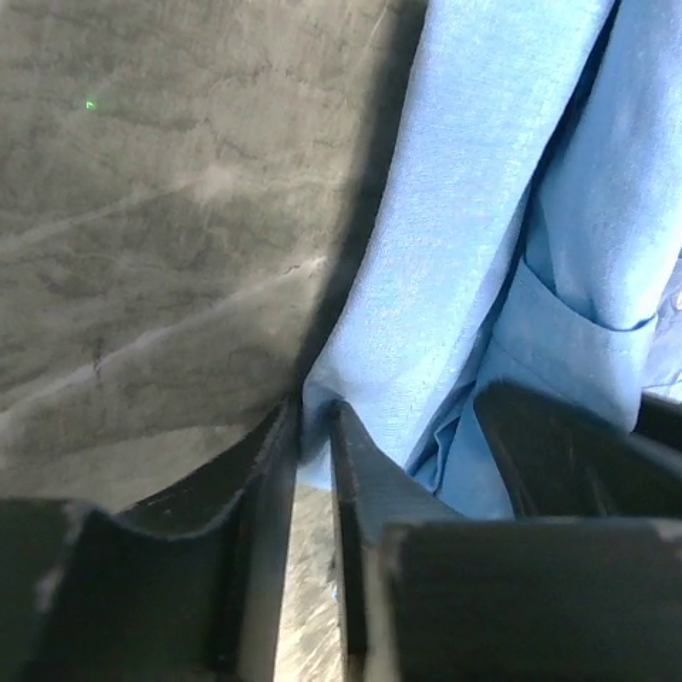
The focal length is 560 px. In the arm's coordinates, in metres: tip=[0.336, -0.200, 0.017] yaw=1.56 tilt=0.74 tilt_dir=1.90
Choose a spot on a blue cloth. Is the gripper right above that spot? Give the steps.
Blue cloth: at (507, 171)
Going straight down, the gripper lands at: (312, 410)
Offset right in the image ≈ 0.046 m
Offset up in the image ≈ 0.060 m
Image right, in the arm's axes = (cos(yaw), sin(yaw)) = (cos(1.56), sin(1.56)) = (0.011, 1.000)
Image up, in the arm's axes = (-sin(yaw), cos(yaw)) = (-1.000, 0.011)
Move = offset right * image right + offset up * image up = 0.046 * (0.011, 1.000) + 0.060 * (-1.000, 0.011) = (-0.059, 0.047) m
New position = tip + move = (0.336, -0.200) + (-0.059, 0.047) = (0.277, -0.153) m
Length of the move = sqrt((-0.059)^2 + 0.047^2) = 0.075 m
Lined up (within 0.02 m)? 0.075 >= 0.02, so no
